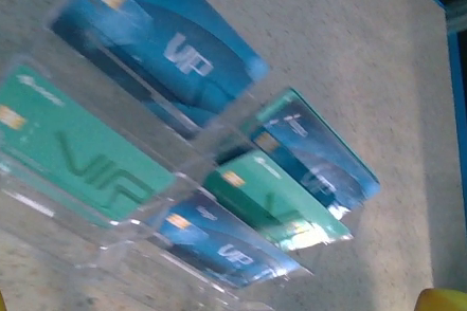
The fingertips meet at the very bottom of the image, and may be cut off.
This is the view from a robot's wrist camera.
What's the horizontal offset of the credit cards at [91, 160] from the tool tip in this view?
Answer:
Maybe 5.4 centimeters left.
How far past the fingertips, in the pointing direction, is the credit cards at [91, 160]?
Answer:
Approximately 10.2 centimeters.
